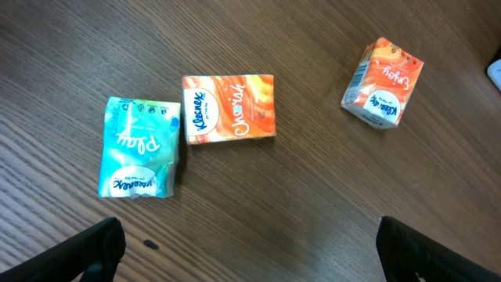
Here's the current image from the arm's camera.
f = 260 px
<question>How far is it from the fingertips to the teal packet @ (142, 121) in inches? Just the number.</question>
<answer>4.6</answer>
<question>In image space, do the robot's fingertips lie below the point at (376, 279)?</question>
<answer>no</answer>
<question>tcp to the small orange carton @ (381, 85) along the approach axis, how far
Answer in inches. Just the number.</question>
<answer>6.4</answer>
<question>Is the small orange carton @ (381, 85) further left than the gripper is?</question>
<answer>no</answer>
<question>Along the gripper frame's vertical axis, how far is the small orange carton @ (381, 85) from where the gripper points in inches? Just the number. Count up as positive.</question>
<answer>0.6</answer>
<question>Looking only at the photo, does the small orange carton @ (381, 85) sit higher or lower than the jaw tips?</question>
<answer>higher</answer>
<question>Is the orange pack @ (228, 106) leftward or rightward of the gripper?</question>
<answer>left</answer>
